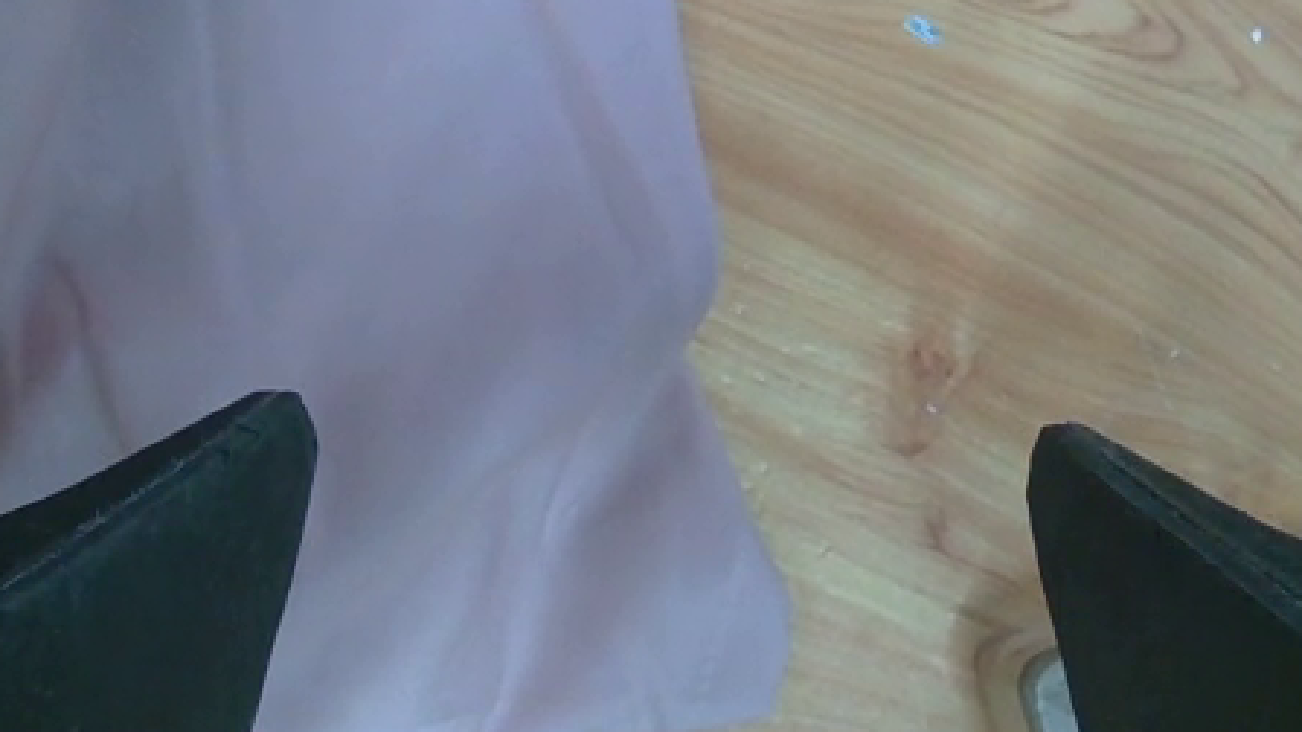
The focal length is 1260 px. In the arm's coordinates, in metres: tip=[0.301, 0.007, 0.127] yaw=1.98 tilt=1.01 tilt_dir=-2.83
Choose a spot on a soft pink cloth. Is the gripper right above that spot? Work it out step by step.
Soft pink cloth: pixel (53, 79)
Going straight down, the gripper lands at: (597, 440)
Error right in the picture ≈ -0.080 m
Error up in the picture ≈ 0.046 m
Picture right, in the arm's axes = (cos(yaw), sin(yaw)) = (cos(1.98), sin(1.98)) = (-0.398, 0.917)
Picture up, in the arm's axes = (-sin(yaw), cos(yaw)) = (-0.917, -0.398)
Move = error right · picture right + error up · picture up = -0.080 · (-0.398, 0.917) + 0.046 · (-0.917, -0.398) = (-0.010, -0.092) m
Target = tip + move = (0.301, 0.007) + (-0.010, -0.092) = (0.291, -0.085) m
Distance to move = √((-0.010)² + (-0.092)²) = 0.093 m
Lined up (within 0.02 m)? 0.093 ≥ 0.02, so no
